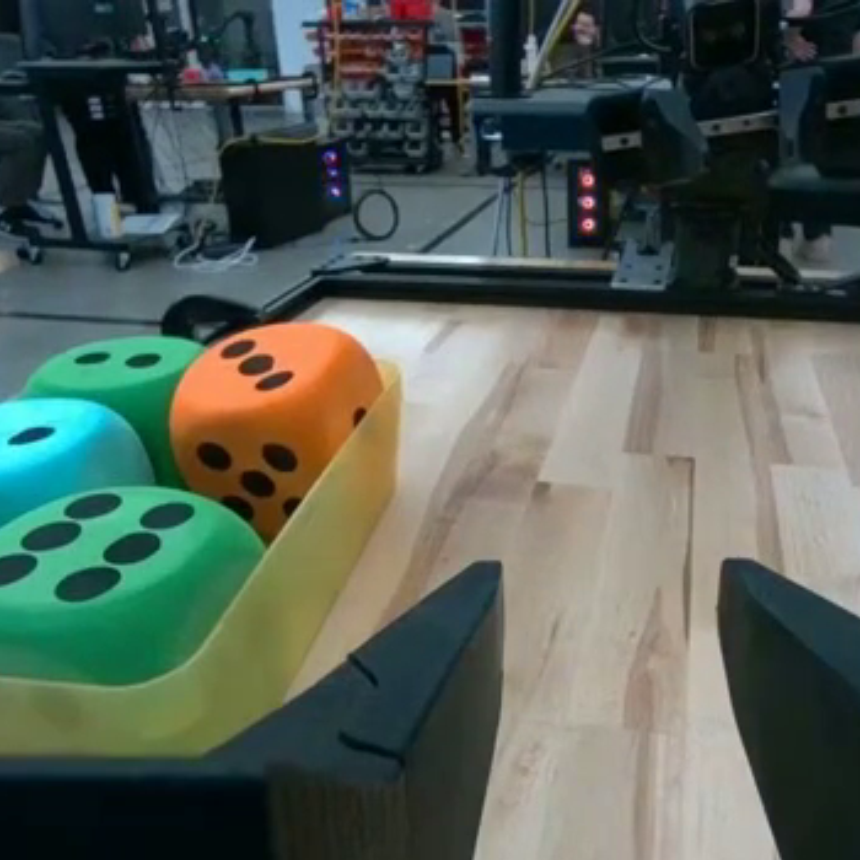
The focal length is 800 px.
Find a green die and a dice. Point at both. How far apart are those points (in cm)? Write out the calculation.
Green die: pixel (121, 372), depth: about 38.4 cm
Dice: pixel (23, 453), depth: about 30.5 cm
Offset across the image: about 3.9 cm
Depth offset = 38.4 - 30.5 = 7.9 cm
Distance = sqrt(offset across the image^2 + depth offset^2) = sqrt(3.9^2 + 7.9^2) = 8.8 cm
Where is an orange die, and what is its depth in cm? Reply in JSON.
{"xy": [278, 391], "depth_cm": 35.4}
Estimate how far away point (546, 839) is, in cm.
25.0
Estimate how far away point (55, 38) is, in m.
4.07
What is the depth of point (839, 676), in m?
0.07
